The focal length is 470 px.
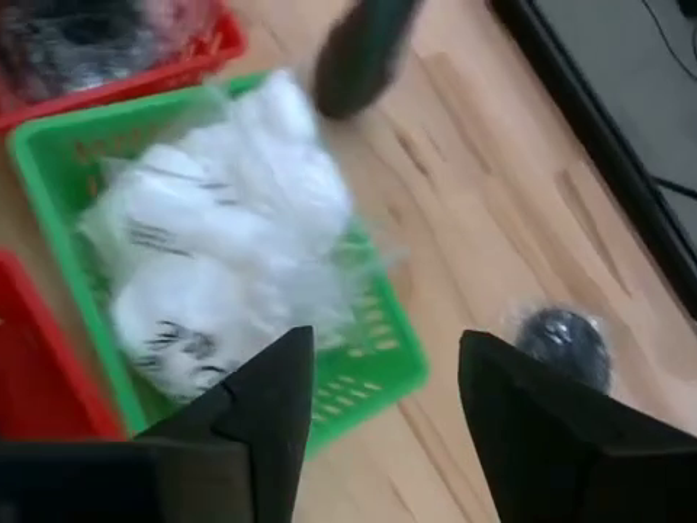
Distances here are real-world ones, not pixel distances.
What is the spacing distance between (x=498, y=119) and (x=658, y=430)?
0.311m

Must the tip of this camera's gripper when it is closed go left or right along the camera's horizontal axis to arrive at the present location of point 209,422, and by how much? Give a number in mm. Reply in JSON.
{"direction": "left", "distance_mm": 27}

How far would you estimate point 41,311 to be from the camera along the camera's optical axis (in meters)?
0.153

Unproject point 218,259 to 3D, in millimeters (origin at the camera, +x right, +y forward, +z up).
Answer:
(-40, 146, 1)

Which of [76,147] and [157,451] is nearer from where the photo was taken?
[157,451]

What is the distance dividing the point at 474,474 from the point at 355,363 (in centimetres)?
10.2

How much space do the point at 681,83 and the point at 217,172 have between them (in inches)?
98.45

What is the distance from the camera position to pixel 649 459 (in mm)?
50

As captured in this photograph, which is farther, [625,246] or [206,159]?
[625,246]

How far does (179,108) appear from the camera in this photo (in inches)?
7.61

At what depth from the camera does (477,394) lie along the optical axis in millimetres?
94

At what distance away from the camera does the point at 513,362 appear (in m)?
0.085

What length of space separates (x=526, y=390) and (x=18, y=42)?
24.4 centimetres

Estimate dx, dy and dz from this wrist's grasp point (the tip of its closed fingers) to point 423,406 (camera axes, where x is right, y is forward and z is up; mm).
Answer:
(32, 150, -60)

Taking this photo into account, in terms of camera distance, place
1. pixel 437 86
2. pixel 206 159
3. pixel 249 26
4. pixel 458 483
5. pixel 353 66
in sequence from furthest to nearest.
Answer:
pixel 437 86 > pixel 249 26 > pixel 458 483 > pixel 353 66 > pixel 206 159

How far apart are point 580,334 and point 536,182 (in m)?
0.109

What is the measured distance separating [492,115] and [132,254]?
0.268 meters

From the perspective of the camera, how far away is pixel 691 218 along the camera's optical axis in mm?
1831

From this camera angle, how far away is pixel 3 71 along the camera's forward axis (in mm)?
204

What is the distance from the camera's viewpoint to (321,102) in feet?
0.898

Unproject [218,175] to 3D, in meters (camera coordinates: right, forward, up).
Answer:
(-0.048, 0.173, 0.032)

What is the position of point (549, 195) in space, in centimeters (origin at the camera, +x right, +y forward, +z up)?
(14.3, 33.9, 4.7)

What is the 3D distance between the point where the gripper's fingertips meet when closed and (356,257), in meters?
0.085

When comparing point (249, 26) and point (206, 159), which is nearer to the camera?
point (206, 159)

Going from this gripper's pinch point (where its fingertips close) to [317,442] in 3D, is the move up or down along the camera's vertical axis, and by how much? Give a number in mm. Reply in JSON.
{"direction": "down", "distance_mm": 50}

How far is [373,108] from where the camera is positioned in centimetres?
30.0

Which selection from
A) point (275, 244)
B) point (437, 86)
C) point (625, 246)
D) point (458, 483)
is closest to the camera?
point (275, 244)
